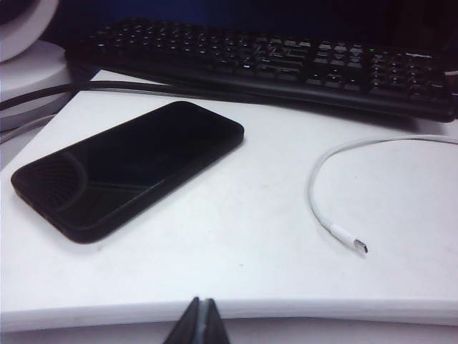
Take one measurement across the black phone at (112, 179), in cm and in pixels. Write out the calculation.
Physical size ≈ 16.7 cm
Opposite edges: (38, 212), (239, 124)
Apparent size = √((239 − 38)² + (212 − 124)²) = 219 px
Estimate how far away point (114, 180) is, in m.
0.214
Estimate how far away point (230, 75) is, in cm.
35.1
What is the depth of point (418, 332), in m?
0.183
